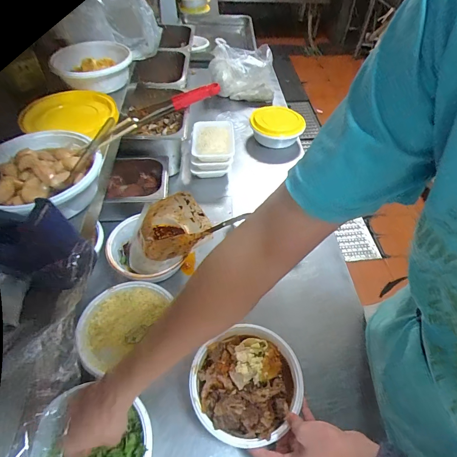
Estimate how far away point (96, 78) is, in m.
0.634
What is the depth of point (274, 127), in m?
0.949
